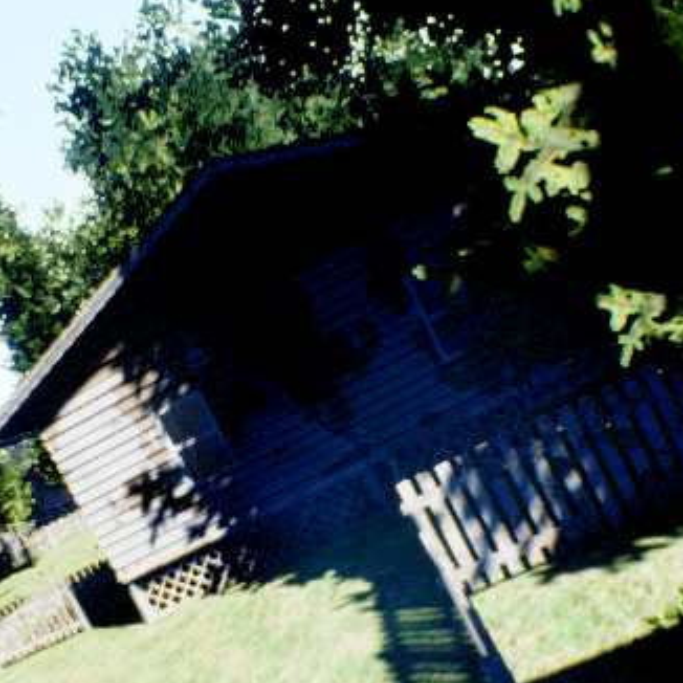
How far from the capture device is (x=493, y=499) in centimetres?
1024

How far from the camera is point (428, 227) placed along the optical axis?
11975 mm

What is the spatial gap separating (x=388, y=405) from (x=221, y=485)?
333 centimetres

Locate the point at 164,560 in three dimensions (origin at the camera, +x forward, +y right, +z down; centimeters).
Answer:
(1173, -331, 409)

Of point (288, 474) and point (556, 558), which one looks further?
point (288, 474)

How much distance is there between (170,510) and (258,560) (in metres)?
2.16

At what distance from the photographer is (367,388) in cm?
1195

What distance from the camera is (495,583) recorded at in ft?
24.5

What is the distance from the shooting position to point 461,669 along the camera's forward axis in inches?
237

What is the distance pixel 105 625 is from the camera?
43.1ft

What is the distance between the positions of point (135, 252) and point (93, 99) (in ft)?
194

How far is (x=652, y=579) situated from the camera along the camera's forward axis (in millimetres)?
6282

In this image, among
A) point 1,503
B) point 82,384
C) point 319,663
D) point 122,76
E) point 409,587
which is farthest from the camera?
point 122,76

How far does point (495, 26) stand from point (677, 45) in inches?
123

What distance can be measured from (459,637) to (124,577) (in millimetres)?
7481

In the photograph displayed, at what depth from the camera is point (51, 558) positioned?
1202 inches

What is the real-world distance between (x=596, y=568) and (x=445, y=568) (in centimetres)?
214

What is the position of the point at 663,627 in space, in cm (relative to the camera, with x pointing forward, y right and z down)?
(546, 249, 228)

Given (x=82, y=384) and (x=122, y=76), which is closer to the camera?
(x=82, y=384)

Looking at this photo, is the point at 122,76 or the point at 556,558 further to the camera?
the point at 122,76

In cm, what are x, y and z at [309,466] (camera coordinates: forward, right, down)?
(1192, -62, 227)

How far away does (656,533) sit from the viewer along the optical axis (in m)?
7.12

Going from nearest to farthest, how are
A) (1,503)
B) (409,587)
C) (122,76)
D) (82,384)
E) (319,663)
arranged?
1. (319,663)
2. (409,587)
3. (82,384)
4. (1,503)
5. (122,76)
